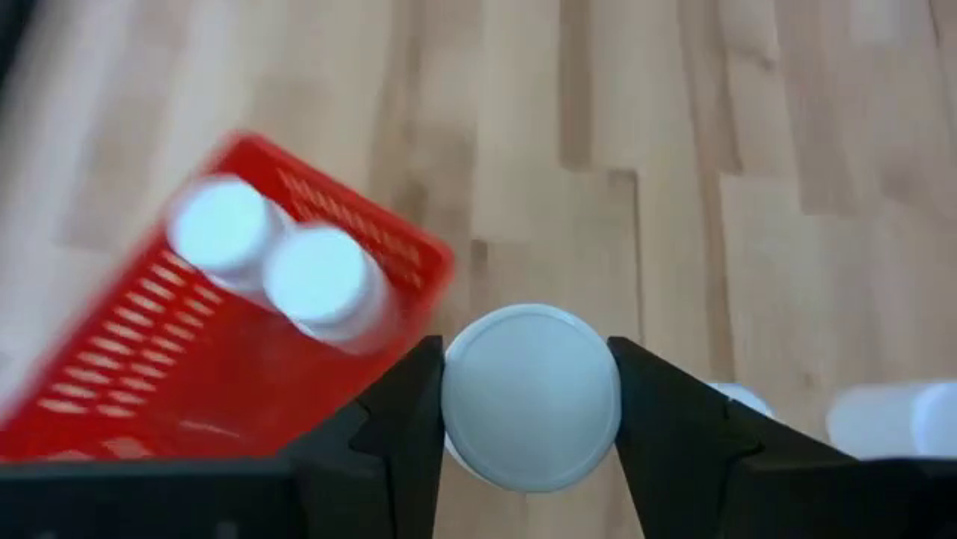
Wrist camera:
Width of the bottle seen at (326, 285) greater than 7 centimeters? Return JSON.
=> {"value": false}
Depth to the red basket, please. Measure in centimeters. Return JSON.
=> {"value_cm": 23.5}
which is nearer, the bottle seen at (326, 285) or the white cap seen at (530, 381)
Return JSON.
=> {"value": "white cap"}
